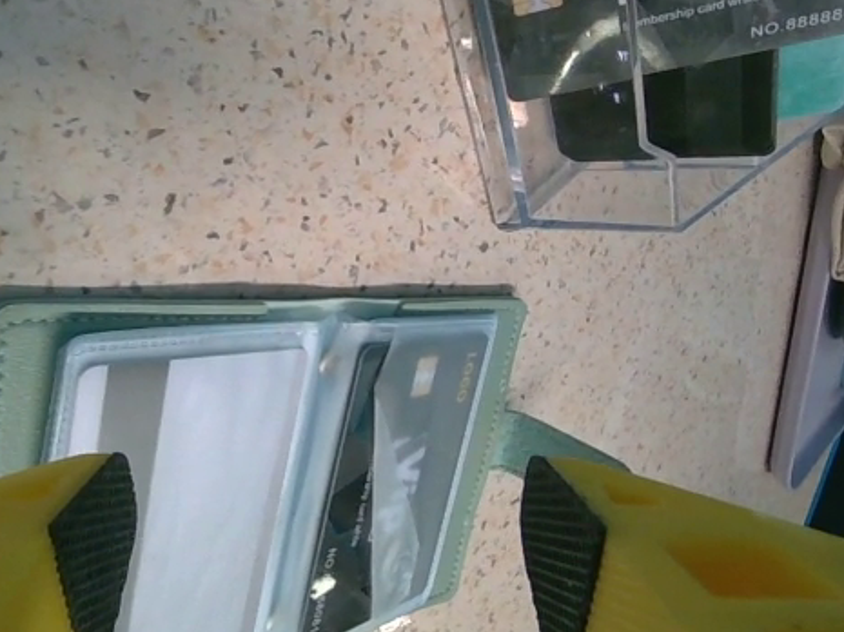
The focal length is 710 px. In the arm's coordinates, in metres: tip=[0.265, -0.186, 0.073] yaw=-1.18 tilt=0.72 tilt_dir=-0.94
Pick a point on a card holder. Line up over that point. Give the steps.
Card holder: at (245, 316)
Going straight down, the gripper lands at: (131, 339)
Error right in the image ≈ 0.029 m
Error up in the image ≈ -0.004 m
Image right, in the arm's axes = (cos(yaw), sin(yaw)) = (cos(-1.18), sin(-1.18)) = (0.381, -0.925)
Image up, in the arm's axes = (-sin(yaw), cos(yaw)) = (0.925, 0.381)
Move = error right × image right + error up × image up = 0.029 × (0.381, -0.925) + (-0.004) × (0.925, 0.381) = (0.007, -0.028) m
New position = tip + move = (0.265, -0.186) + (0.007, -0.028) = (0.272, -0.214) m
Distance to move = √(0.007² + (-0.028)²) = 0.029 m
Lined up to begin with (within 0.02 m)? 0.029 ≥ 0.02, so no
